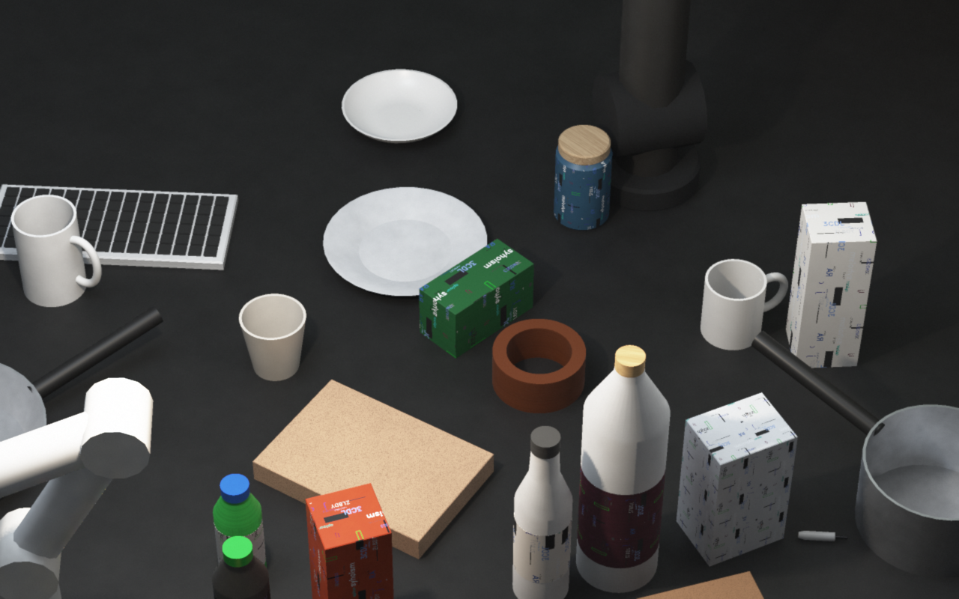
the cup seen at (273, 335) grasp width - 7 cm
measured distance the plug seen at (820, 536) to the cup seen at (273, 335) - 68 cm
